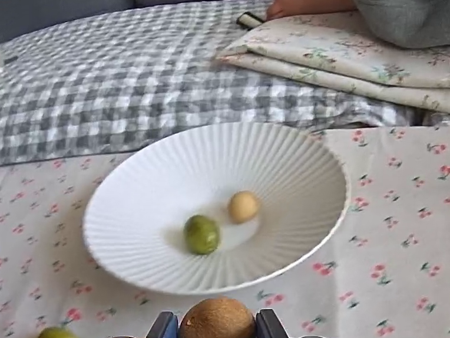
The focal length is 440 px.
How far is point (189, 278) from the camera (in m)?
0.308
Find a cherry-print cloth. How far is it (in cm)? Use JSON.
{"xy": [424, 250], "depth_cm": 31.3}
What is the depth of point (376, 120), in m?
0.423
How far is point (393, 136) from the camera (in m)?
0.406
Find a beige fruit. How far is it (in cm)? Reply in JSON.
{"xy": [244, 206], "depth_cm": 36.7}
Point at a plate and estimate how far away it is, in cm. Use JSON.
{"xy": [158, 186], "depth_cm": 41.2}
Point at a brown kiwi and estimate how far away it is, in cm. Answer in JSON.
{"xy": [216, 331], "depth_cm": 13.0}
